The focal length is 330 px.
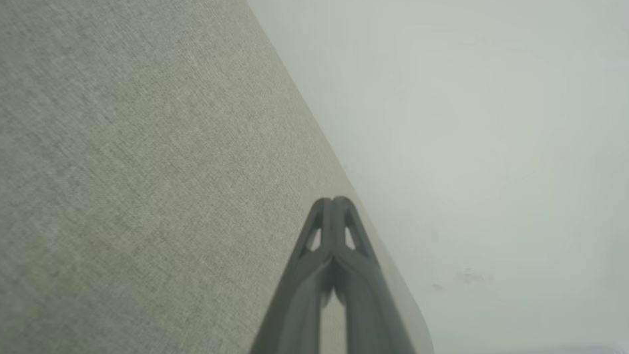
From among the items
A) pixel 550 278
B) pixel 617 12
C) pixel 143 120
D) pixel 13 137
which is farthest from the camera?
pixel 550 278

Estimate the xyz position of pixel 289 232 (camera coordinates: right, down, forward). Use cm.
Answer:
(-2.1, 4.8, 28.8)

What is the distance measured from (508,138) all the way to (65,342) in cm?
70.1

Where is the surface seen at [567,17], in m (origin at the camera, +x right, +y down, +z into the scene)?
(0.408, -0.260, 0.486)

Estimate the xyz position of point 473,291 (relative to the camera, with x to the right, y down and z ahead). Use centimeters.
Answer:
(45.2, 32.7, 88.9)

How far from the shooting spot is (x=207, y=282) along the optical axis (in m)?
0.20

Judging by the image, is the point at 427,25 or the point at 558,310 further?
the point at 558,310

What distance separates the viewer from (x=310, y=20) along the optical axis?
0.56 m

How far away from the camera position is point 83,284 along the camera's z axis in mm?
147

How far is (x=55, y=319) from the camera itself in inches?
5.34

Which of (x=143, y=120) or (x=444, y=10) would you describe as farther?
(x=444, y=10)

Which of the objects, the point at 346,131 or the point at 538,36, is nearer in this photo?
the point at 538,36

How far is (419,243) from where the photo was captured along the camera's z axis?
813mm

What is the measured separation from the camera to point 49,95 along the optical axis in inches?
6.20

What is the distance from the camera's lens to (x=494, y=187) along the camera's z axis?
0.69 meters

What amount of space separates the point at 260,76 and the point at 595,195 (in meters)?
0.76

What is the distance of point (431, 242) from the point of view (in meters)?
0.81

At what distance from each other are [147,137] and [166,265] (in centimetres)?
7.3

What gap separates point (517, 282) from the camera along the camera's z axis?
846 millimetres

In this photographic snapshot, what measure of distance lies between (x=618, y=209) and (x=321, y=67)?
29.03 inches

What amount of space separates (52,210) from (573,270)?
105.2cm

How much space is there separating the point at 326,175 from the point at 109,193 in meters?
0.25

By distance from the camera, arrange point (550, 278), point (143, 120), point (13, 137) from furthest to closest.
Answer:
point (550, 278) → point (143, 120) → point (13, 137)
